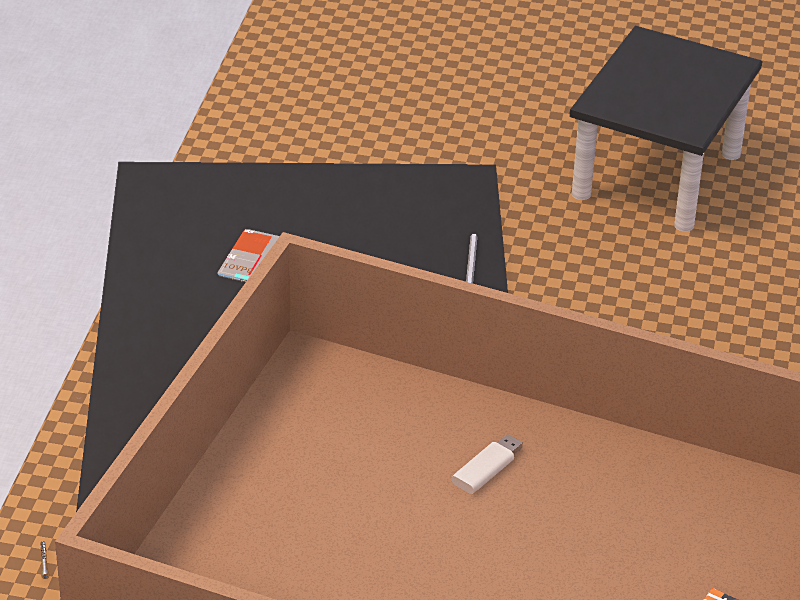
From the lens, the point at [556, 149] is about 1.68 m away.
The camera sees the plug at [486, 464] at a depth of 1.40 m.
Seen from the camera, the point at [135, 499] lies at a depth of 1.33 m.
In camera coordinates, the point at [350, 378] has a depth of 1.47 m.
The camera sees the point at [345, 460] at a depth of 1.41 m.
